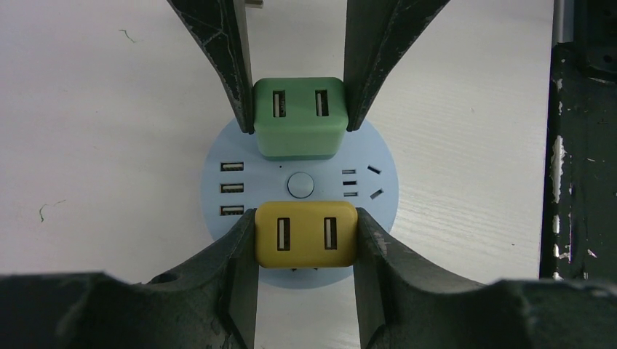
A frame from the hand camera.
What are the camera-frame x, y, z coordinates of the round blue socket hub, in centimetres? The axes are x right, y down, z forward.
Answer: 3.6, 1.8, 17.3
